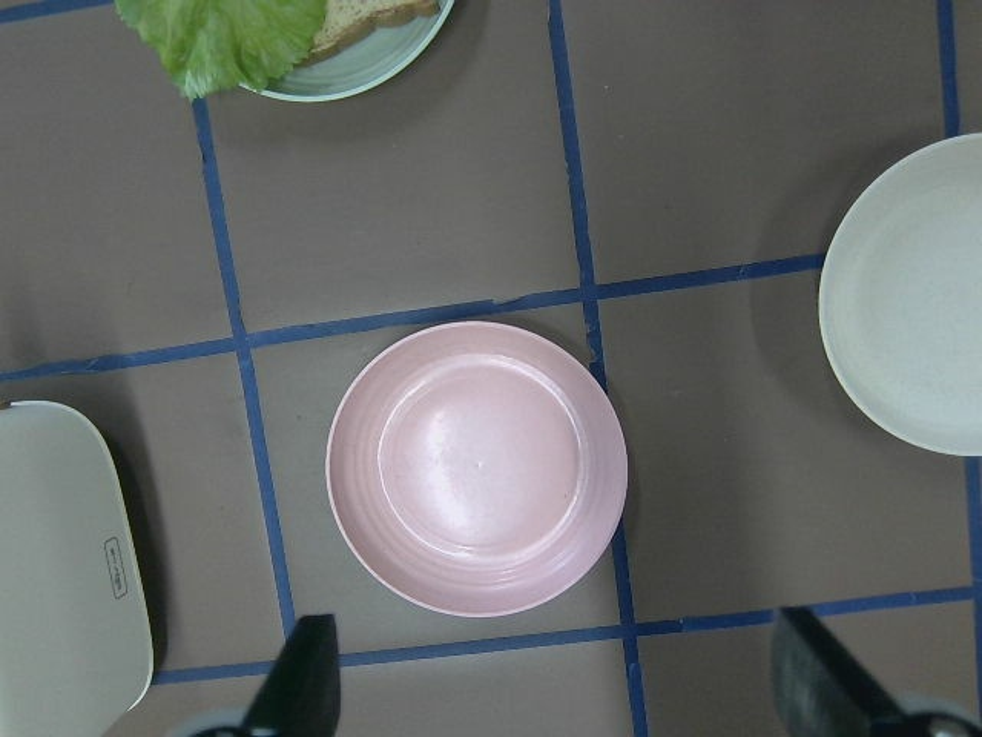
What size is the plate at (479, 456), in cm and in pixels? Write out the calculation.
True span ~ 20.2 cm
Edges: (344, 535), (610, 402)
Span in pixels = sqrt((610 - 344)**2 + (535 - 402)**2) = 297 px
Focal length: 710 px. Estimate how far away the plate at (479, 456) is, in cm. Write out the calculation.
Distance from the camera = focal length * true span / span in pixels = 710 * 20.2 / 297 = 48.3 cm
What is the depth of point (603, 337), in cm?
48.4
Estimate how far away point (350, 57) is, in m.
0.461
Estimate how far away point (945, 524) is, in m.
0.485
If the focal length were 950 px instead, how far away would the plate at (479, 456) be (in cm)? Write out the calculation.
Distance from the camera = focal length * true span / span in pixels = 950 * 20.2 / 297 = 64.6 cm
